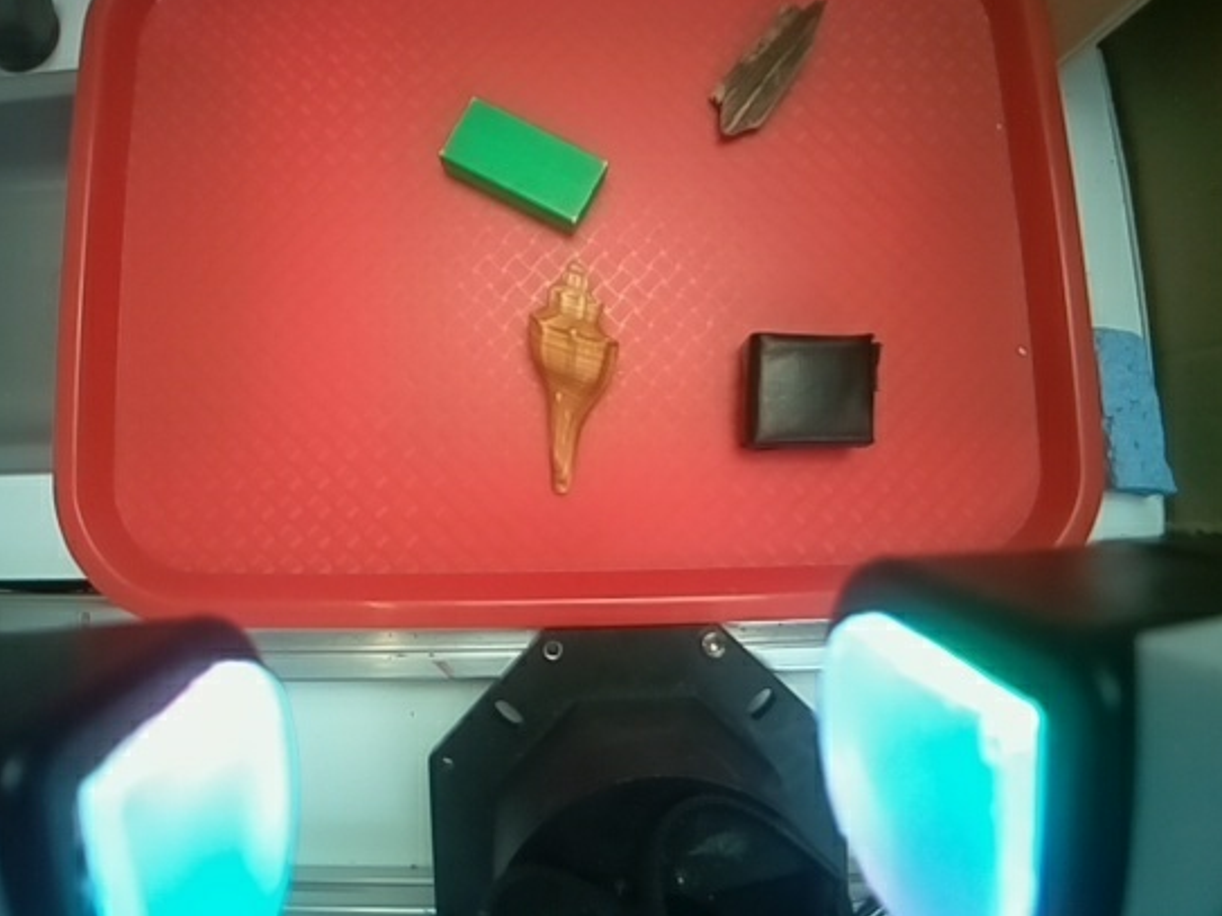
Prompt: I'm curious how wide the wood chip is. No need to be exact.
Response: 0.02 m

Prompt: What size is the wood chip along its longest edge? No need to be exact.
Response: 0.07 m

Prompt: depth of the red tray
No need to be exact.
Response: 0.28 m

